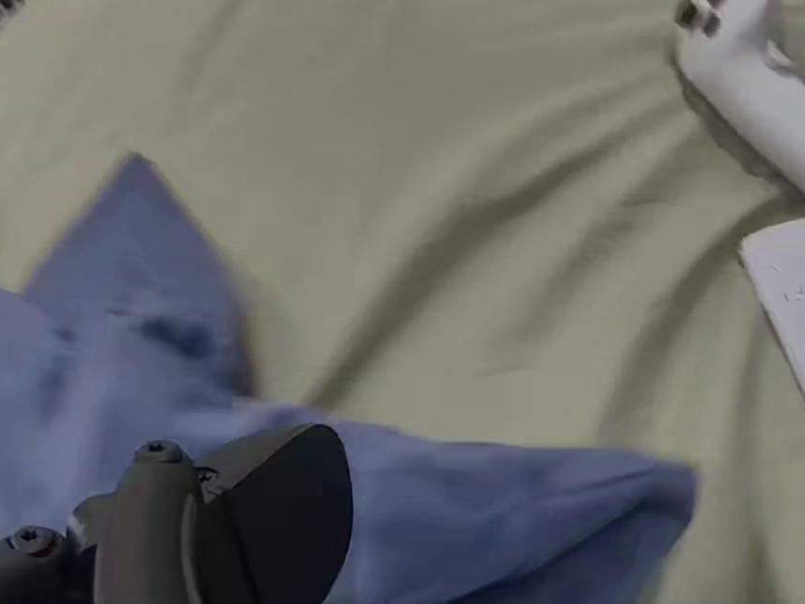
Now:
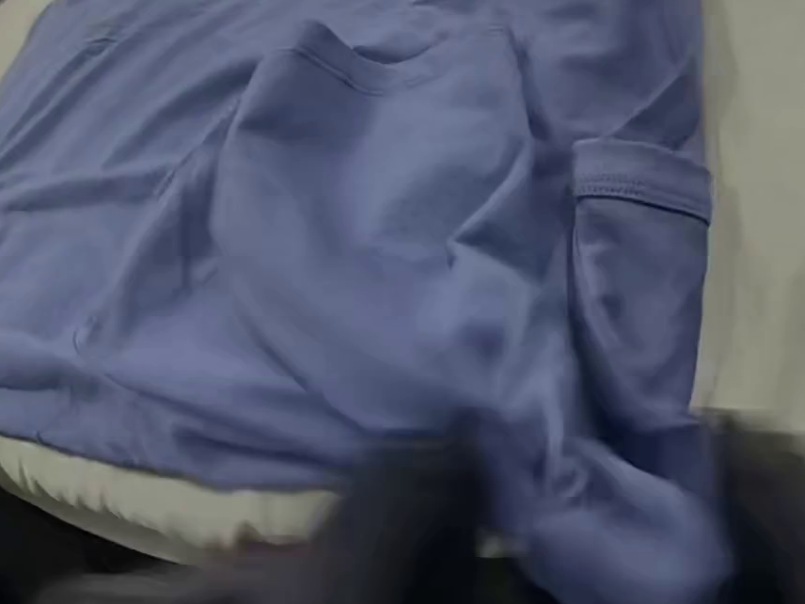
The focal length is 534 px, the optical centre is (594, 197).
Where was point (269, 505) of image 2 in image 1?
out of view
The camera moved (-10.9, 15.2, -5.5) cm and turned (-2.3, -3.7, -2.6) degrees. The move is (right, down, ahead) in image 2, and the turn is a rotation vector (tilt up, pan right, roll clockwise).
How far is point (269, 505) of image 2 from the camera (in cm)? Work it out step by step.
In image 1: out of view, so can't triangulate
Depth by eye ≈ 11.5 cm
